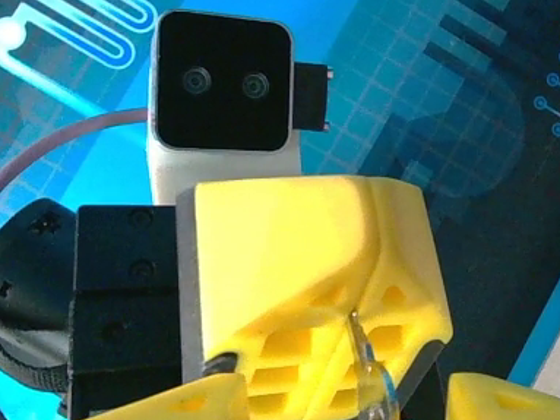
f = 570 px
Range to the surface at (x=287, y=221)?
[1] 14 mm
[2] 99 mm
[3] 52 mm
[4] 27 mm
2
the depth at the surface at (x=51, y=384)?
[1] 454 mm
[2] 247 mm
2
Camera distance of the surface at (x=179, y=63)?
[1] 335 mm
[2] 656 mm
[3] 1285 mm
[4] 171 mm
4
Is the camera closer to the surface at (x=217, y=230) than to the surface at (x=550, y=87)?
[1] No
[2] Yes
2
How far off is the surface at (x=414, y=234) from whoever took this picture?
[1] 102 mm
[2] 53 mm
1
What's the distance to the surface at (x=418, y=151) from the camera position?
[1] 2300 mm
[2] 1298 mm
[3] 413 mm
[4] 732 mm
4
